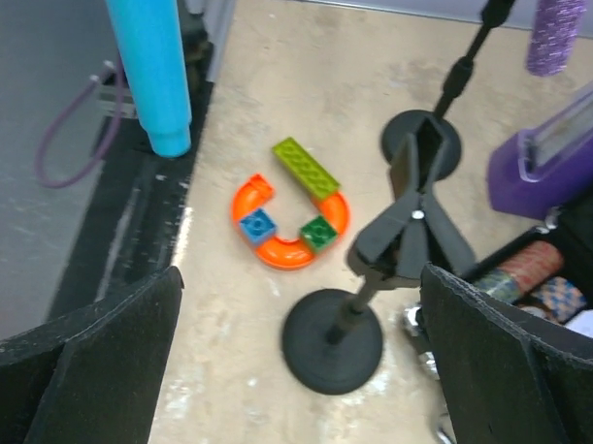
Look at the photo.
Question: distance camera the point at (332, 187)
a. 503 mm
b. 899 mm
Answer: a. 503 mm

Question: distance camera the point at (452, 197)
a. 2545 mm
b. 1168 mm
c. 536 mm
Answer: c. 536 mm

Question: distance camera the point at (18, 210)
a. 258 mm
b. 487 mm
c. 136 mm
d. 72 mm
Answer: b. 487 mm

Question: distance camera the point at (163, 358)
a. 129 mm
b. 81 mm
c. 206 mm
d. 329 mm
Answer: a. 129 mm

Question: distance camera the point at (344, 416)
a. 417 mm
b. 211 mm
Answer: a. 417 mm

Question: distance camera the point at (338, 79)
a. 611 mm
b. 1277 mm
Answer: a. 611 mm

